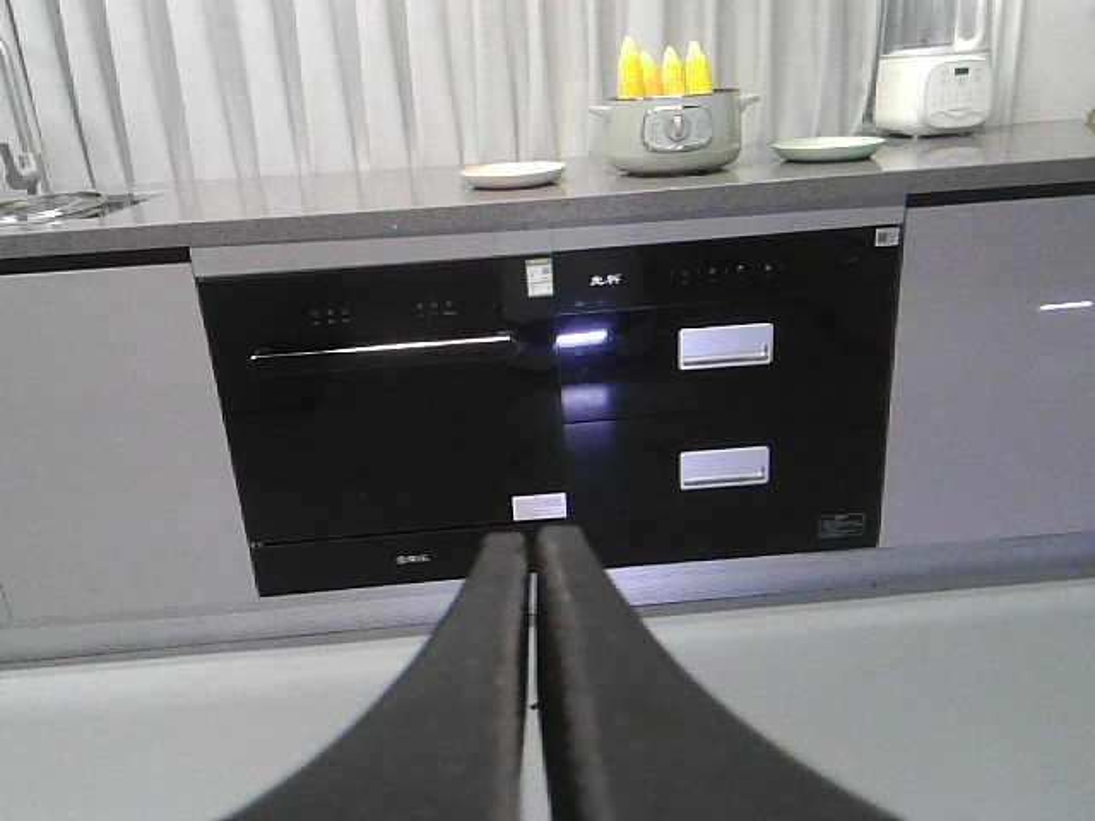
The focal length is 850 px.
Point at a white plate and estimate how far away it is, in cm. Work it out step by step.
Position in the image: (510, 171)
Endpoints: (461, 175), (562, 175)
Span in the image = 562 - 461 = 101 px
Real span ≈ 17.8 cm
Distance = focal length * real span / span in the image = 850 * 17.8 / 101 = 149.8 cm
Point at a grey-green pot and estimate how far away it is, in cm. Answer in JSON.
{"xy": [676, 139], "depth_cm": 143.9}
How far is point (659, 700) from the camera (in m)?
0.08
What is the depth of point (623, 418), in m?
1.53
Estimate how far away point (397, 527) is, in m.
1.56
